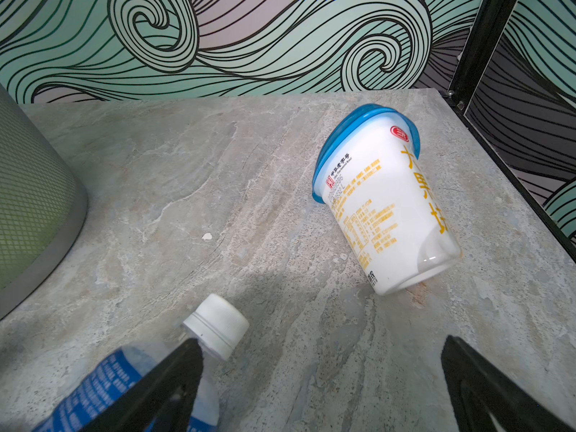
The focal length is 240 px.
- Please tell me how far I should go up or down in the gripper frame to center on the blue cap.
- Up by 71 millimetres.
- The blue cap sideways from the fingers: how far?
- Right by 36 millimetres.
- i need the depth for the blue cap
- Roughly 169 millimetres.
